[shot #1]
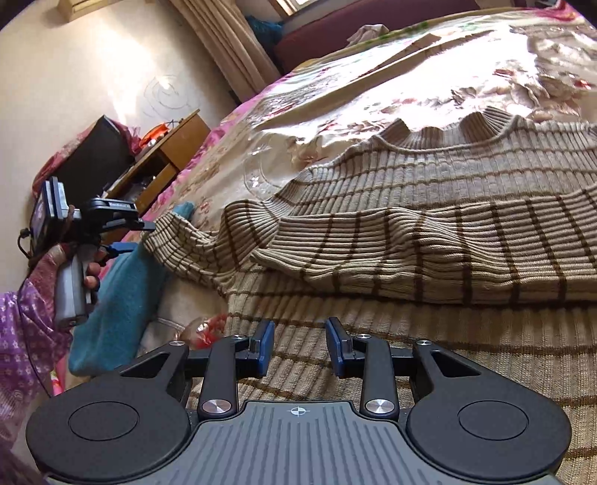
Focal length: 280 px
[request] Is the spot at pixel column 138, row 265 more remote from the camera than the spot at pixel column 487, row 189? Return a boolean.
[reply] True
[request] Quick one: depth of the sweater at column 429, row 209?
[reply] About 19.6 centimetres
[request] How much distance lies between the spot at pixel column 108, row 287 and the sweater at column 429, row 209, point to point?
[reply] About 45.3 centimetres
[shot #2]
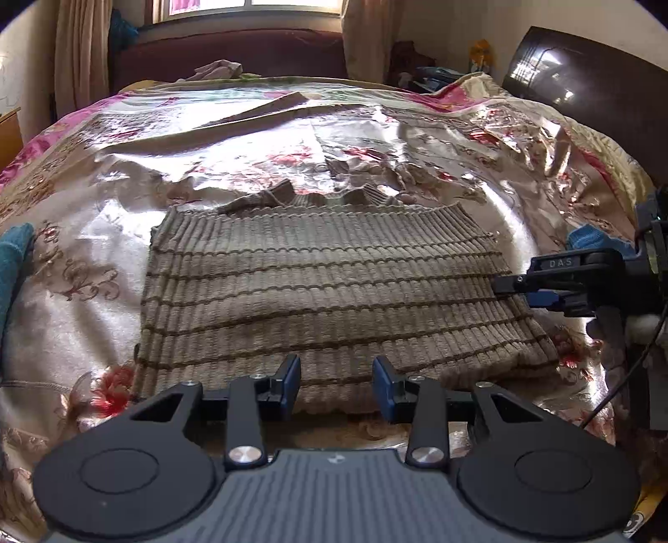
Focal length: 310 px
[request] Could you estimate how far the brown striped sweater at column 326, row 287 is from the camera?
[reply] About 24.8 centimetres
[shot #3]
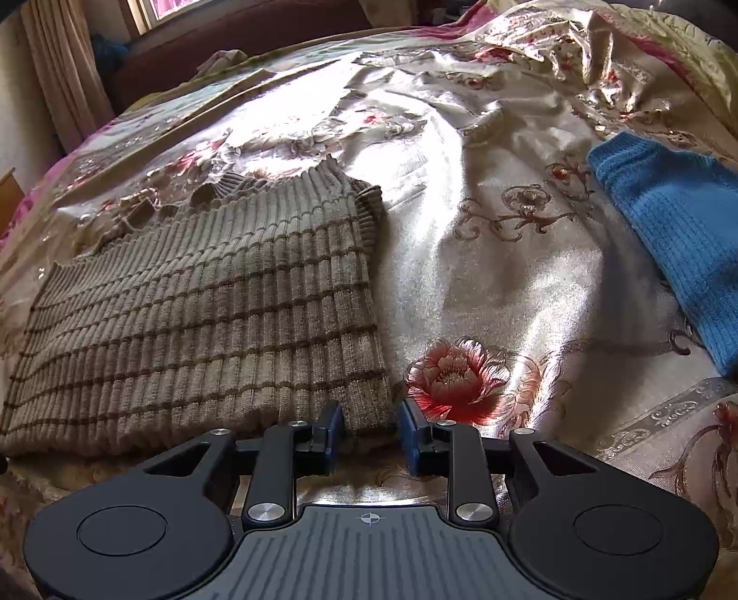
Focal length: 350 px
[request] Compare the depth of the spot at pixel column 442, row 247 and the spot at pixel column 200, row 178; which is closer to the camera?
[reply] The spot at pixel column 442, row 247
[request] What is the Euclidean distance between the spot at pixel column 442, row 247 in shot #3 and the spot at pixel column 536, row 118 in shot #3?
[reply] About 29.9 centimetres
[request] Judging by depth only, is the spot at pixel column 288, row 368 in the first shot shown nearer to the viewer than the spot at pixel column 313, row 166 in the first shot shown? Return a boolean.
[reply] True
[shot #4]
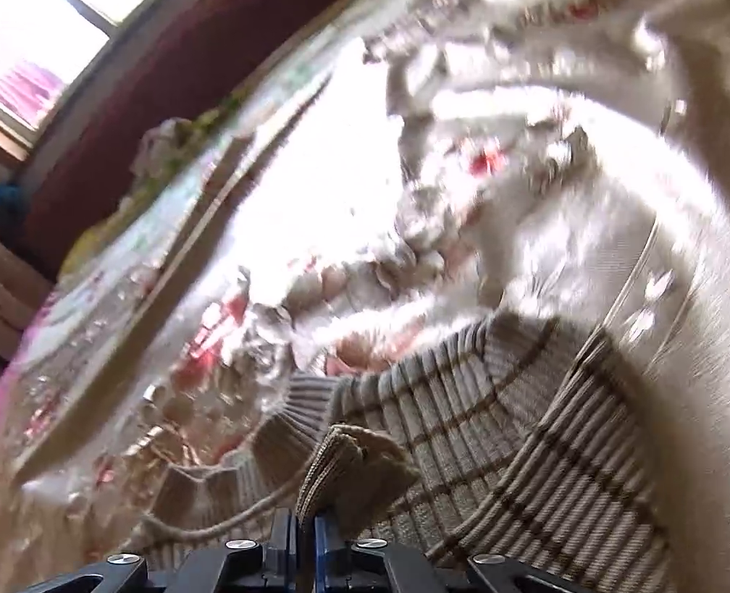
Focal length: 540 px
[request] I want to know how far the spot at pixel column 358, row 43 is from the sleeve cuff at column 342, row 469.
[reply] About 74.3 centimetres
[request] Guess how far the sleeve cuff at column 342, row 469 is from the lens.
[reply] About 12.7 centimetres
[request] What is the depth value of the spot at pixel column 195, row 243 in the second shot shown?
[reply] About 27.2 centimetres
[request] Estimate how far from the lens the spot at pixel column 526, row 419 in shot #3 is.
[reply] About 13.5 centimetres
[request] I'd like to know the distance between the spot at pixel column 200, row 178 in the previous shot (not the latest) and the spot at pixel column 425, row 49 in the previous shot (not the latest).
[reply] About 59.5 centimetres
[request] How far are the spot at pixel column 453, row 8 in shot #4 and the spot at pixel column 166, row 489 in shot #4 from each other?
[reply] About 59.6 centimetres
